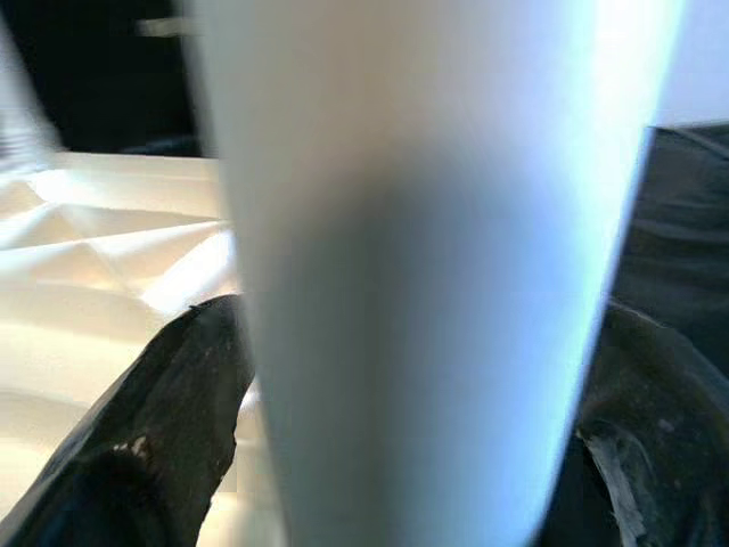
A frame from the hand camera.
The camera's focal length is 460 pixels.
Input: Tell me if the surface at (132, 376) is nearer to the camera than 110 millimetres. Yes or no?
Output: yes
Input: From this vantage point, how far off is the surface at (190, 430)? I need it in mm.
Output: 67 millimetres
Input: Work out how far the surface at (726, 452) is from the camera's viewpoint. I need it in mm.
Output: 54 millimetres
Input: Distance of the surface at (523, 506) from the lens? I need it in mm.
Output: 67 millimetres
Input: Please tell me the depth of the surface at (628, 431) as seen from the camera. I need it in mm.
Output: 67 millimetres
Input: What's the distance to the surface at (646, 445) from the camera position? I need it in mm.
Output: 64 millimetres
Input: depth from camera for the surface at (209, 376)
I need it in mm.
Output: 72 millimetres
